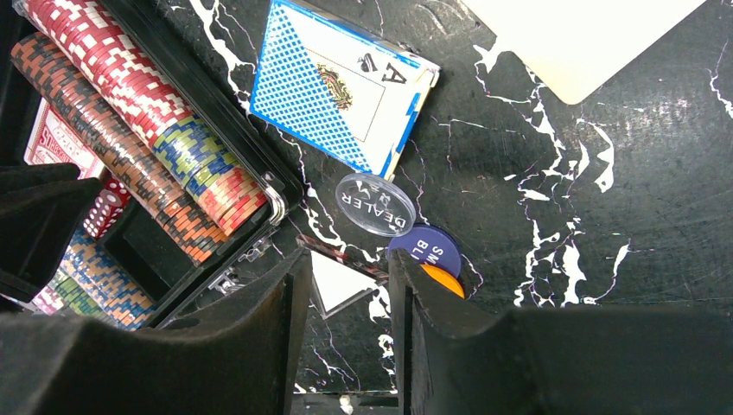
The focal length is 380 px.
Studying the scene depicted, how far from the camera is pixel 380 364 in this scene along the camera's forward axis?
29.5 centimetres

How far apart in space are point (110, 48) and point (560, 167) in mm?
255

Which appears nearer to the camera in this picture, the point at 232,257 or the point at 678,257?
the point at 678,257

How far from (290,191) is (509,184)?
0.127m

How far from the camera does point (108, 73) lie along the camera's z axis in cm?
21.1

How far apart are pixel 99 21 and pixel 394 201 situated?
0.197 m

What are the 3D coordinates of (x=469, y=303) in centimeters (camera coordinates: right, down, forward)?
(2.4, 2.2, 8.7)

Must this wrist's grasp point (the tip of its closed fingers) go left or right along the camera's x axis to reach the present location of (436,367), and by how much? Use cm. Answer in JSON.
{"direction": "right", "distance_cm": 1.8}

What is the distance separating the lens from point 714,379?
30 mm

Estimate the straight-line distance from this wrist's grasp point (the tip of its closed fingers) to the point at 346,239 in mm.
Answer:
108

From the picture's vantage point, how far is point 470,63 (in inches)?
7.28

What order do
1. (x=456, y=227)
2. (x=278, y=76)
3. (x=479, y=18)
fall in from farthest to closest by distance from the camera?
(x=456, y=227) > (x=278, y=76) > (x=479, y=18)

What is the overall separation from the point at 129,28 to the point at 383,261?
0.205 m

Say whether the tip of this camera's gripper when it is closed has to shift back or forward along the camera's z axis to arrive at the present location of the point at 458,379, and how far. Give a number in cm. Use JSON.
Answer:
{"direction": "back", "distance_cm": 9.6}

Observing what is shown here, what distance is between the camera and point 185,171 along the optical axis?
219 millimetres

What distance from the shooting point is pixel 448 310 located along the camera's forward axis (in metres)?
0.081

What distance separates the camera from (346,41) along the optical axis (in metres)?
0.181

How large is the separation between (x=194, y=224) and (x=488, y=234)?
7.31 inches

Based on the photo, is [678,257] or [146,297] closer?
[678,257]

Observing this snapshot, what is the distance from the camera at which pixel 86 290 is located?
12.65 inches

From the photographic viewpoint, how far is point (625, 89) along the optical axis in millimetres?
166

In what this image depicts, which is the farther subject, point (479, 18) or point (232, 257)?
point (232, 257)

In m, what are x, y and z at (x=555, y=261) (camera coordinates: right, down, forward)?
(0.106, 0.028, 0.211)

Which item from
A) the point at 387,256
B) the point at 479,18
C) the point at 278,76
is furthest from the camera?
the point at 387,256

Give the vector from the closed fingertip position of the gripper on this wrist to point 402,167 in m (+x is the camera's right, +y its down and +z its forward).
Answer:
(0.028, -0.043, 0.071)

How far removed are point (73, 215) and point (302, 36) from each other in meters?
0.193

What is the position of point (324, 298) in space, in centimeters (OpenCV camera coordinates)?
(-3.2, 6.5, 27.9)
